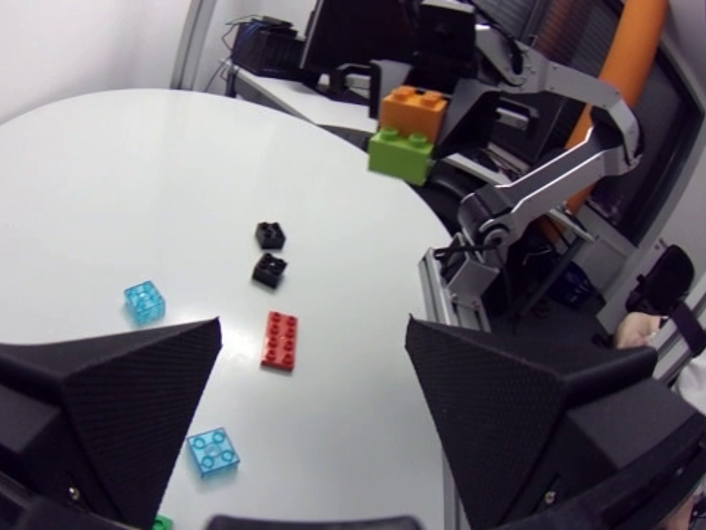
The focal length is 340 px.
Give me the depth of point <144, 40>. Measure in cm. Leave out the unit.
72.3
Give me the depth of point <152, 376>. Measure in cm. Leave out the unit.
6.5
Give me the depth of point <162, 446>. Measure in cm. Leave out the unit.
6.6
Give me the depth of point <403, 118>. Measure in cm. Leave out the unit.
16.1
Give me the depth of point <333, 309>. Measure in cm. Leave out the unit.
39.2
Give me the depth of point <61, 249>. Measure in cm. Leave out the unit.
26.7
